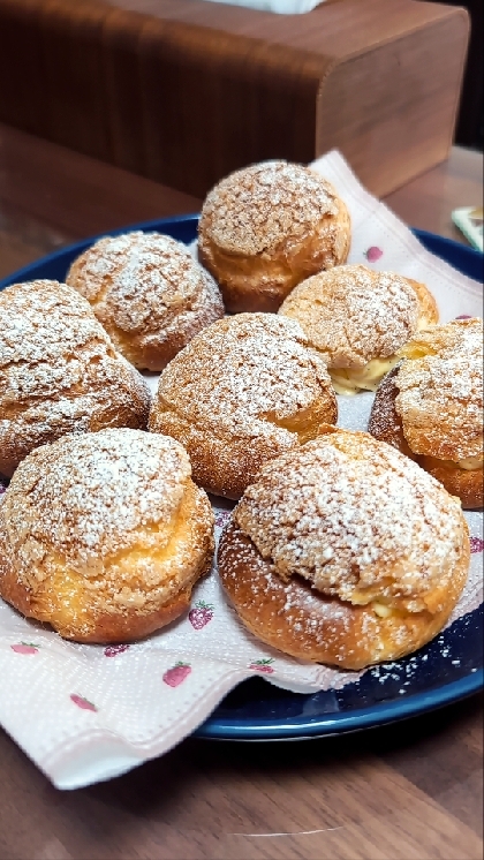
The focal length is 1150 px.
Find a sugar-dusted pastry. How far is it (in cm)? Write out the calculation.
Pixel: (345, 552)
Opposite edges: (218, 555), (469, 552)
Size in pixels = sqrt((469 - 218)^2 + (555 - 552)^2) = 251 px
Actual size ≈ 7.8 cm
Depth = focal length * actual size / size in pixels = 1150 * 7.8 / 251 = 35.7 cm
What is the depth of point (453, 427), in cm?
38.9
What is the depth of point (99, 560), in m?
0.361
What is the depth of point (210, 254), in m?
0.506
